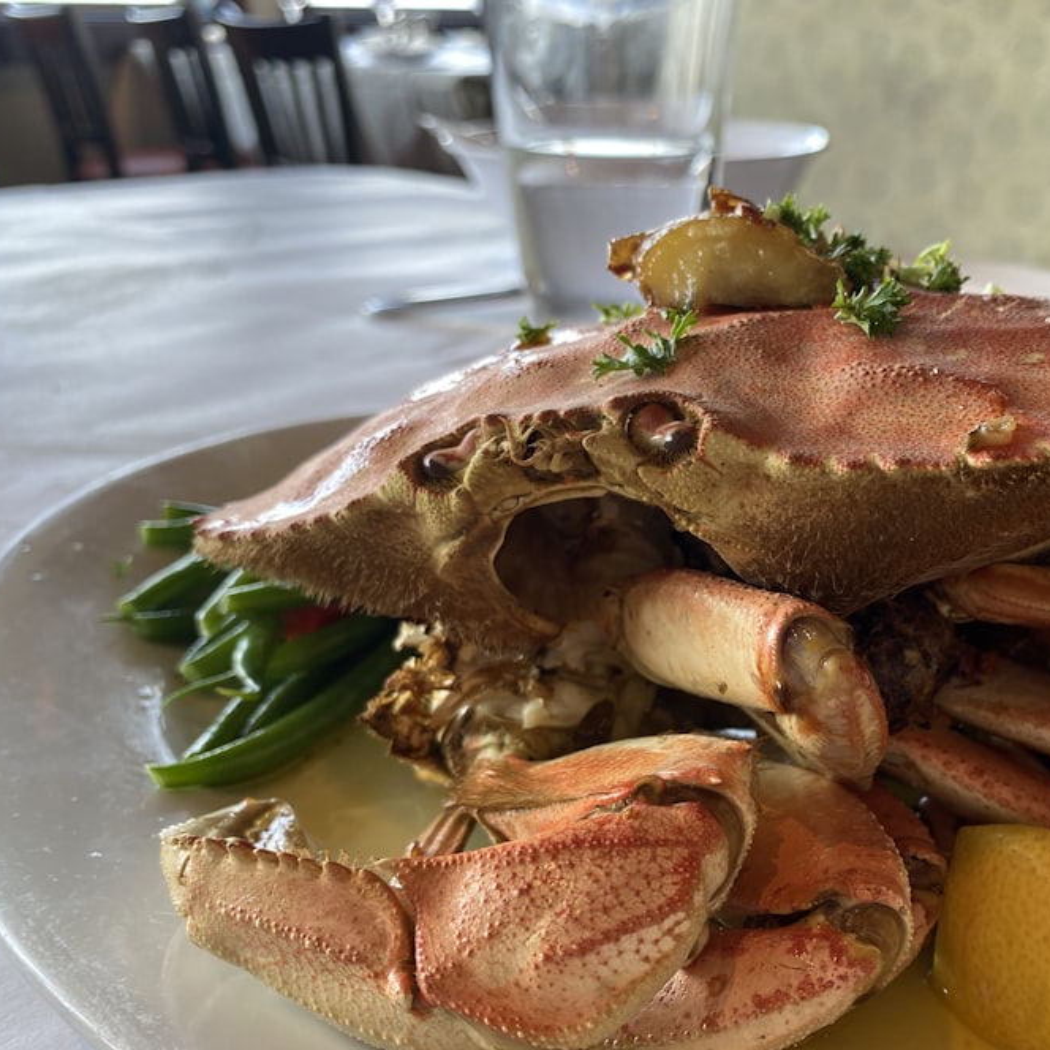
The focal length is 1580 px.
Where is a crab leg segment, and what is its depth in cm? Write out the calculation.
Location: (484, 908)
Opposite edges: (195, 941), (736, 865)
Span in the image = √((736 - 195)² + (941 - 865)²) = 546 px
Actual span ≈ 6.5 cm
Depth = focal length × actual span / span in the image = 1580 × 6.5 / 546 = 18.8 cm
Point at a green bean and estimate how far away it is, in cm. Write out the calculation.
Location: (283, 729)
Opposite edges: (160, 786), (397, 660)
Span in the image = √((397 - 160)² + (786 - 660)²) = 268 px
Actual span ≈ 4.3 cm
Depth = focal length × actual span / span in the image = 1580 × 4.3 / 268 = 25.4 cm
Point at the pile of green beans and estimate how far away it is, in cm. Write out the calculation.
Location: (250, 657)
Opposite edges: (139, 536), (329, 732)
Span in the image = √((329 - 139)² + (732 - 536)²) = 273 px
Actual span ≈ 4.6 cm
Depth = focal length × actual span / span in the image = 1580 × 4.6 / 273 = 26.6 cm
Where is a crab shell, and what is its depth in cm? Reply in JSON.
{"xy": [767, 451], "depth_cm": 19.8}
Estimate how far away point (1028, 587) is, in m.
0.224
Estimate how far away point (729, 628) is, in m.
0.205
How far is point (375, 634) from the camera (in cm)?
28.0
